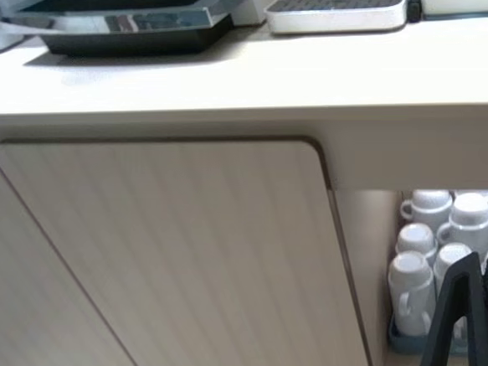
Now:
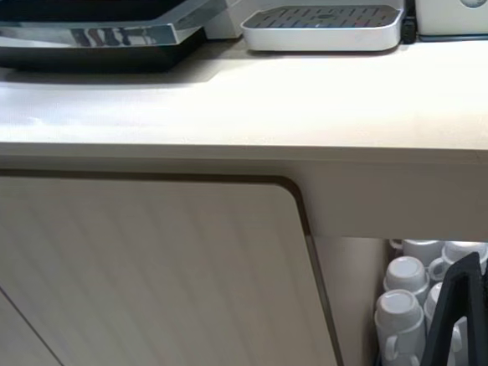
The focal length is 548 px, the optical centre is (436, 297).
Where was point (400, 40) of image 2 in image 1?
[406, 19]
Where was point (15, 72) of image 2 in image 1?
[67, 58]
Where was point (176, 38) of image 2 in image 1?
[210, 21]
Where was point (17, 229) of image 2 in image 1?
[73, 194]
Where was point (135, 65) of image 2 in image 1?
[172, 48]
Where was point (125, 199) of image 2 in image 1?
[170, 161]
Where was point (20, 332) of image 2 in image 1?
[71, 293]
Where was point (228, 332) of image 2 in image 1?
[259, 286]
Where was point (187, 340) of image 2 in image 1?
[221, 295]
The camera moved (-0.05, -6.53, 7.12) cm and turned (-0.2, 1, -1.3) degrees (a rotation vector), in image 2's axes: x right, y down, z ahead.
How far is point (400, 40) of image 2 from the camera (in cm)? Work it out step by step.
Match in image 1: (406, 19)
Lens distortion: small
Corrected for the turn = (406, 19) rotated by (0.2, -1, 1.3) degrees = (403, 16)
Shift in y = 16 - 40 = -24 px
Pixels from centre = 16 - 297 = -281 px
Depth = (focal length × move down - pixels from centre × move ahead) / shift = (548 × (-6.53) - (-281) × 7.12) / (-24) = (-3578.44 - (-2000.72)) / (-24) = -1577.72 / (-24) = 65.7 cm
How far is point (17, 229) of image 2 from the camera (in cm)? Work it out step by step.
Match in image 1: (73, 194)
Lens distortion: small
Corrected for the turn = (73, 194) rotated by (0.2, -1, 1.3) degrees = (61, 182)
Shift in y = 182 - 229 = -47 px
Pixels from centre = 182 - 297 = -115 px
Depth = (focal length × move down - pixels from centre × move ahead) / shift = (548 × (-6.53) - (-115) × 7.12) / (-47) = (-3578.44 - (-818.8)) / (-47) = -2759.64 / (-47) = 58.7 cm
